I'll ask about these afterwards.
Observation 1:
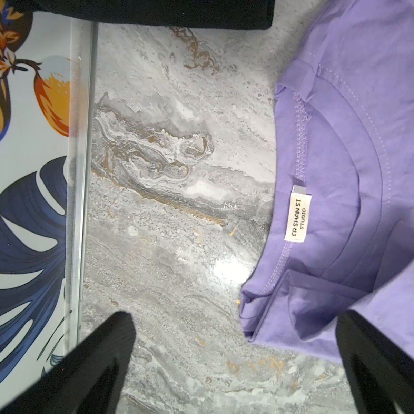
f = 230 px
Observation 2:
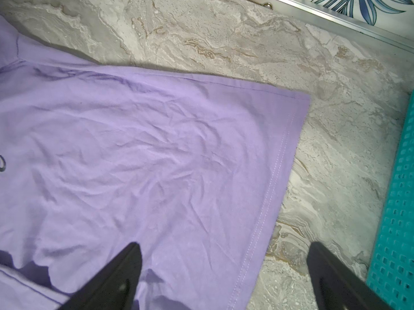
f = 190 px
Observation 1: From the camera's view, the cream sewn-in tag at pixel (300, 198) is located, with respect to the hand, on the right.
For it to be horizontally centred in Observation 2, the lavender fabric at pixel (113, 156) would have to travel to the right.
